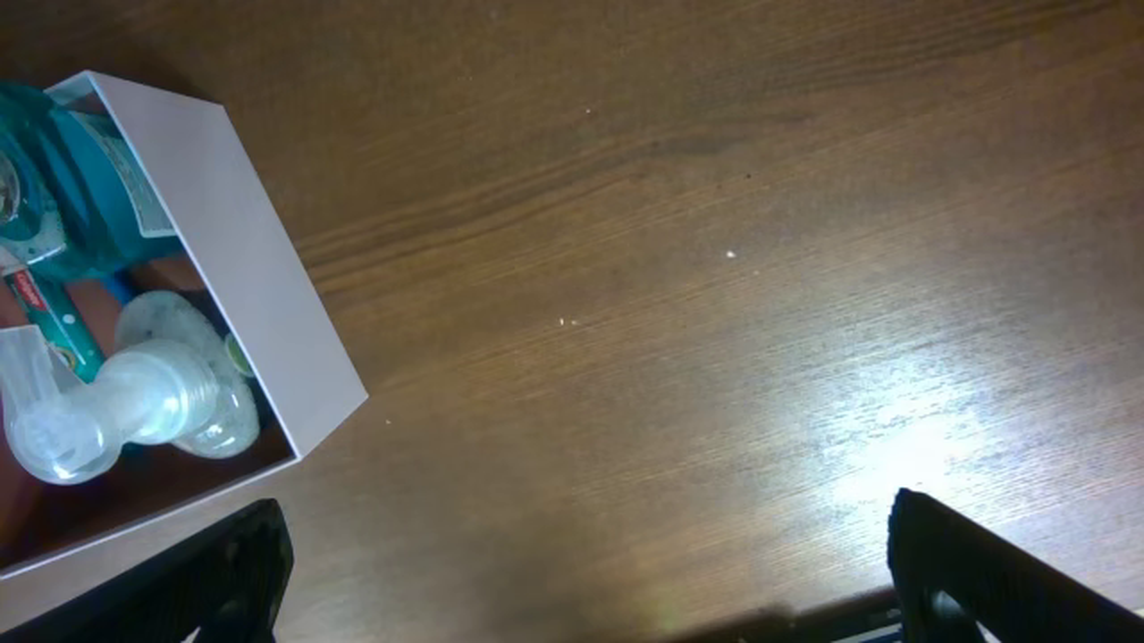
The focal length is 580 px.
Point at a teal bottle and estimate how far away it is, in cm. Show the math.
Position in the image: (84, 225)
Edge pixels: (90, 115), (90, 277)
Size in pixels = 277 - 115 = 162 px
True size ~ 6.8 cm
Distance from the camera = focal length * true size / size in pixels = 580 * 6.8 / 162 = 24.3 cm
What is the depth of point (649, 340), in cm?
35.4
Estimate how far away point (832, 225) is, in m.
0.339
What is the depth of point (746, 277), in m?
0.346
